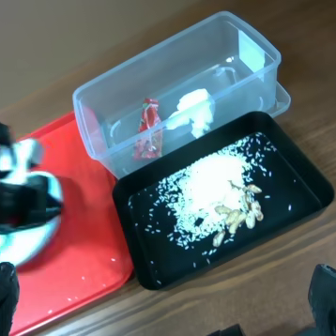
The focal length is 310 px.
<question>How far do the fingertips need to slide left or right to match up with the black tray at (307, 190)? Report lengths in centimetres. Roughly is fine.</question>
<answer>19 centimetres right</answer>
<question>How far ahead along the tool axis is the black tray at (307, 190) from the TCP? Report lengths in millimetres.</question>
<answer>~290 millimetres</answer>
